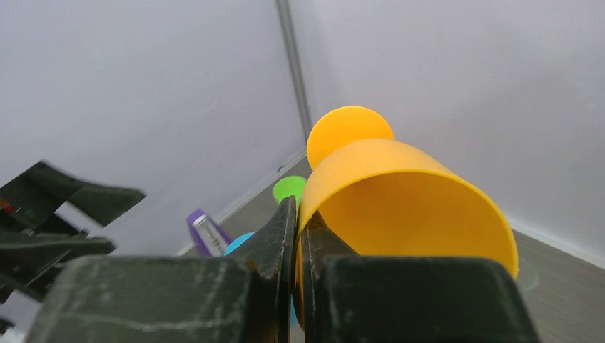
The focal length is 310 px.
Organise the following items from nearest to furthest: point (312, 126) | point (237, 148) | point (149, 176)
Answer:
point (149, 176) < point (237, 148) < point (312, 126)

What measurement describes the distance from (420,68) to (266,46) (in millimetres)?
428

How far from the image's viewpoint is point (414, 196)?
0.157m

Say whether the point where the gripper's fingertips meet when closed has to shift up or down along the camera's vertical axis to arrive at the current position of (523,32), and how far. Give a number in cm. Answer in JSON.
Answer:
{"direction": "up", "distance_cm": 25.7}

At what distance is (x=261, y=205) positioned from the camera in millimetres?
944

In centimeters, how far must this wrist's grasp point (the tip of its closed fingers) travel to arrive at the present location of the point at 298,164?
90.8

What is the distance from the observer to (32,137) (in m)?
0.584

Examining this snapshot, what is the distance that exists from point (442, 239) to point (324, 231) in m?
0.072

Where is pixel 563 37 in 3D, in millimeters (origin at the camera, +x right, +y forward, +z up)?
(418, 492, 217)

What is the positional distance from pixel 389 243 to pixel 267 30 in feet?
2.702

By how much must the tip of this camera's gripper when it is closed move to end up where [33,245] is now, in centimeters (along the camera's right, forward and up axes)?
(-22.9, 11.2, -4.6)

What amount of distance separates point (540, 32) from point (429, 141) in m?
0.330

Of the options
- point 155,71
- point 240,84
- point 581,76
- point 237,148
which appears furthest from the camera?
point 237,148

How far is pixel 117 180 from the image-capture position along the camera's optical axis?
729 mm

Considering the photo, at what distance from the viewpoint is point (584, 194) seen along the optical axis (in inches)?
23.78

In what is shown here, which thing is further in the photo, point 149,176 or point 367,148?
point 149,176

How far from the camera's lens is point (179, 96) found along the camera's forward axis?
754 mm

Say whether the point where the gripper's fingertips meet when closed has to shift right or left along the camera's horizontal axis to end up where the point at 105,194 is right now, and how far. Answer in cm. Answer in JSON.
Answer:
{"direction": "left", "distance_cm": 22.4}

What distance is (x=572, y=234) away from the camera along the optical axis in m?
0.666

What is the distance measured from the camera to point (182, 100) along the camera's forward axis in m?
0.763

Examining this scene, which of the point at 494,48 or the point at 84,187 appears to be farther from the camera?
the point at 494,48

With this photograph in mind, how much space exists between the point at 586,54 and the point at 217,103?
0.767 meters

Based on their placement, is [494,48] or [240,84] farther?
[240,84]

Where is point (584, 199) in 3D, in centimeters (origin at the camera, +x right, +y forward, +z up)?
(56.0, 61.0, -5.4)

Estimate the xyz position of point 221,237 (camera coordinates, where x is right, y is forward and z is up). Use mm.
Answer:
(-192, 714, -150)

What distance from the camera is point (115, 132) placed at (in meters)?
0.685

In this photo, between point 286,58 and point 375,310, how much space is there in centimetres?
97.8
